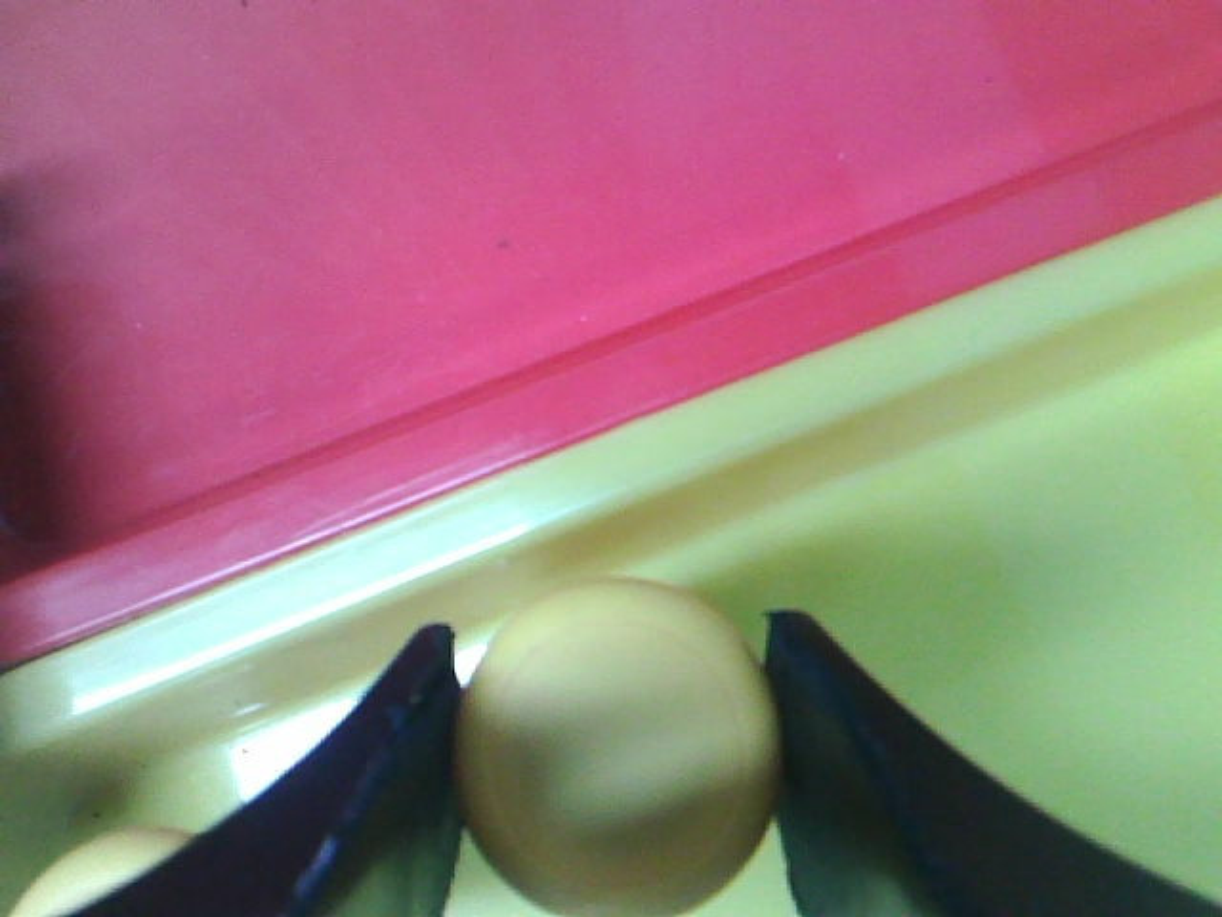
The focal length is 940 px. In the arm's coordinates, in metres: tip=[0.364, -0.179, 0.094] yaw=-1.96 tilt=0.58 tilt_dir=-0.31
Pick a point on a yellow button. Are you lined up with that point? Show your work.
Yellow button: at (617, 746)
Where the gripper would land: (629, 694)
Error right in the picture ≈ 0.000 m
Error up in the picture ≈ -0.004 m
Picture right, in the arm's axes = (cos(yaw), sin(yaw)) = (cos(-1.96), sin(-1.96)) = (-0.379, -0.925)
Picture up, in the arm's axes = (-sin(yaw), cos(yaw)) = (0.925, -0.379)
Move = error right · picture right + error up · picture up = 0.000 · (-0.379, -0.925) + (-0.004) · (0.925, -0.379) = (-0.004, 0.002) m
New position = tip + move = (0.364, -0.179) + (-0.004, 0.002) = (0.360, -0.177) m
Distance to move = √((-0.004)² + 0.002²) = 0.004 m
Lined up (within 0.02 m)? 0.004 < 0.02, so yes
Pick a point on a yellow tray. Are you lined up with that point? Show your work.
Yellow tray: at (995, 516)
Where the gripper would land: (629, 694)
Error right in the picture ≈ 0.072 m
Error up in the picture ≈ 0.031 m
Picture right, in the arm's axes = (cos(yaw), sin(yaw)) = (cos(-1.96), sin(-1.96)) = (-0.379, -0.925)
Picture up, in the arm's axes = (-sin(yaw), cos(yaw)) = (0.925, -0.379)
Move = error right · picture right + error up · picture up = 0.072 · (-0.379, -0.925) + 0.031 · (0.925, -0.379) = (0.001, -0.078) m
New position = tip + move = (0.364, -0.179) + (0.001, -0.078) = (0.365, -0.257) m
Distance to move = √(0.001² + (-0.078)²) = 0.078 m
Lined up (within 0.02 m)? 0.078 ≥ 0.02, so no
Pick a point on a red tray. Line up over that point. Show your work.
Red tray: at (476, 232)
Where the gripper would land: (629, 694)
Error right in the picture ≈ -0.035 m
Error up in the picture ≈ 0.097 m
Picture right, in the arm's axes = (cos(yaw), sin(yaw)) = (cos(-1.96), sin(-1.96)) = (-0.379, -0.925)
Picture up, in the arm's axes = (-sin(yaw), cos(yaw)) = (0.925, -0.379)
Move = error right · picture right + error up · picture up = -0.035 · (-0.379, -0.925) + 0.097 · (0.925, -0.379) = (0.103, -0.004) m
New position = tip + move = (0.364, -0.179) + (0.103, -0.004) = (0.467, -0.183) m
Distance to move = √(0.103² + (-0.004)²) = 0.103 m
Already lined up (within 0.02 m)? 0.103 ≥ 0.02, so no
